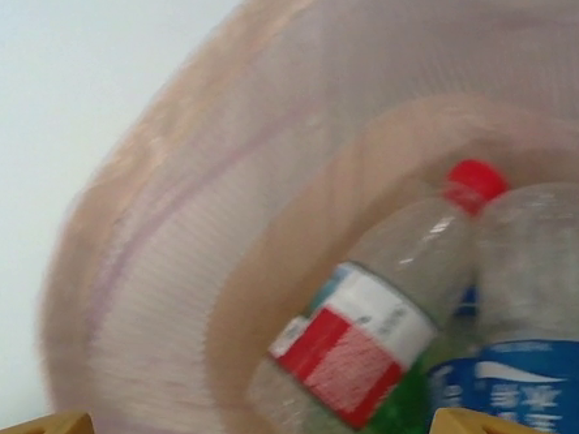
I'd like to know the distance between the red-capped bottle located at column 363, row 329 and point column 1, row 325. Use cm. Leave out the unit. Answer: 48.9
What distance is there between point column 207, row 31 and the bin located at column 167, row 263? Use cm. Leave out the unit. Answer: 26.6
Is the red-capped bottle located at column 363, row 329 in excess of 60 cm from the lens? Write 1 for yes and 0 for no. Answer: 0
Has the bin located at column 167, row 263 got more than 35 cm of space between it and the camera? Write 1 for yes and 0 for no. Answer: 0
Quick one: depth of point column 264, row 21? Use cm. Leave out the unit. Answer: 25.0
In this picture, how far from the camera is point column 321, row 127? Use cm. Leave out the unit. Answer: 29.5
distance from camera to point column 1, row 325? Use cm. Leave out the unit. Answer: 56.4
